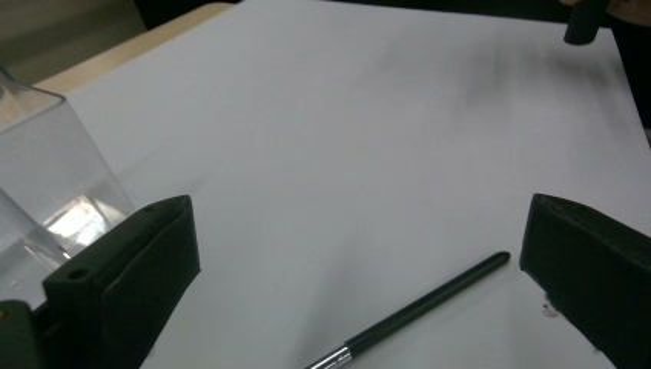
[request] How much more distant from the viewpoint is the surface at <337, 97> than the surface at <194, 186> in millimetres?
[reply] about 80 millimeters
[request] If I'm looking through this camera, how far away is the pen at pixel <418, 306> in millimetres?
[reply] about 164 millimeters
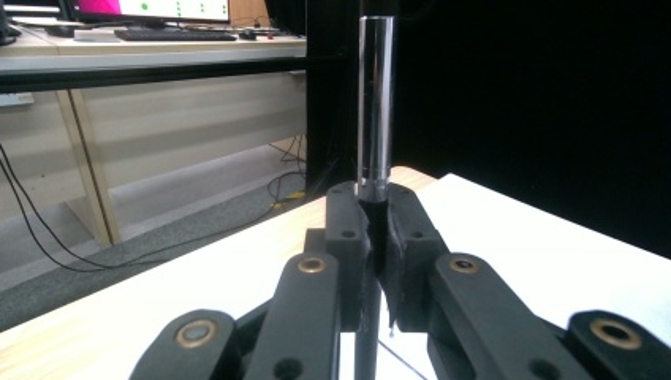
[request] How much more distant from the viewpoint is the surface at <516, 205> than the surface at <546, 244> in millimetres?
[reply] about 87 millimeters
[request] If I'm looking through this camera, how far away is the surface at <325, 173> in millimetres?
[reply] about 1590 millimeters
